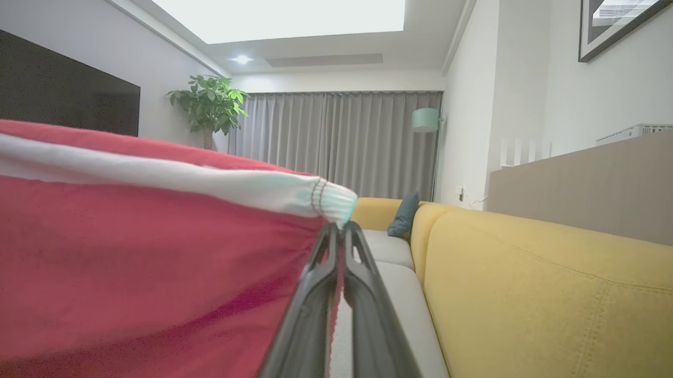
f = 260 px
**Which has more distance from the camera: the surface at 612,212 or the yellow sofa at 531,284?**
surface at 612,212

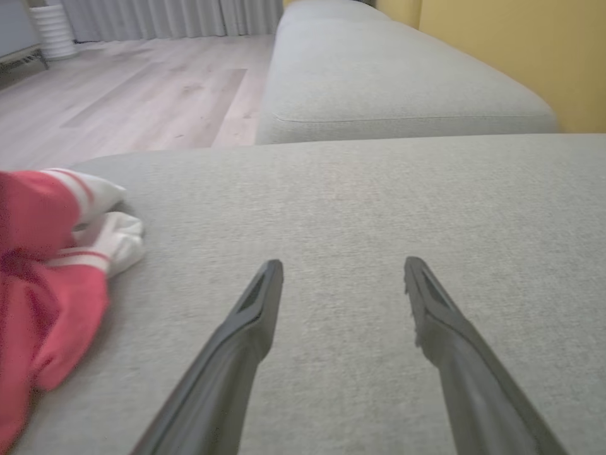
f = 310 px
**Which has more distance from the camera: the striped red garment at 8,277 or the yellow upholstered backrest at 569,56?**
yellow upholstered backrest

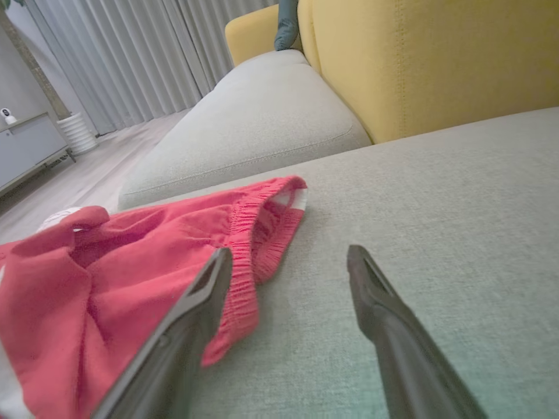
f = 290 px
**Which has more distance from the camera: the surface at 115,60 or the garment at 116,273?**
surface at 115,60

